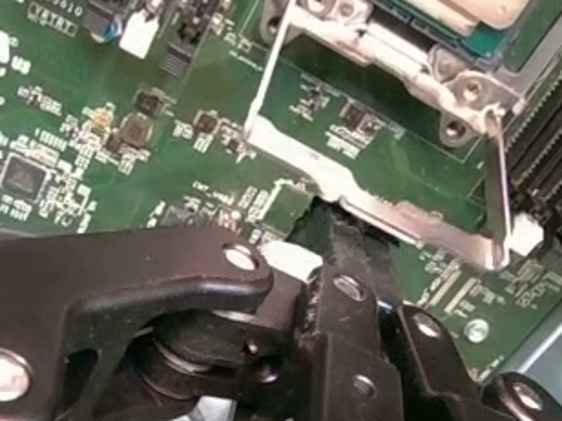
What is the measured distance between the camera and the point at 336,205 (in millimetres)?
163

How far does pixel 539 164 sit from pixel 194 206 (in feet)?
0.326

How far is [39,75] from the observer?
7.87 inches

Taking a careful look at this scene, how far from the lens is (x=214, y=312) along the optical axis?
11.1 cm

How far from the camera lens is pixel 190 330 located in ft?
0.352

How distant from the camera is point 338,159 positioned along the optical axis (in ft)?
0.681

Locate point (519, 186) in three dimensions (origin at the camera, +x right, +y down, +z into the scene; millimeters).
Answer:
(67, -6, 204)

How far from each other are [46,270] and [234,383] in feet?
0.119

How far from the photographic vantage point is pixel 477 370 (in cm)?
24.0

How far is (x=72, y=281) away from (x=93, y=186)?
131 mm

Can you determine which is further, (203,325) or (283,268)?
(283,268)

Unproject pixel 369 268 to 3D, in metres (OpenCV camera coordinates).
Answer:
(0.017, 0.012, 0.142)

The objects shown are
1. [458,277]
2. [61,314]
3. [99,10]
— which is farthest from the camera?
[458,277]

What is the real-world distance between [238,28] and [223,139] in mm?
31

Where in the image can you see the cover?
(274, 102)

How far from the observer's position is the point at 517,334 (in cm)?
23.3

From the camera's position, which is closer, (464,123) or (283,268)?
(283,268)

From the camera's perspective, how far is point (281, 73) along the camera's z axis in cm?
19.8
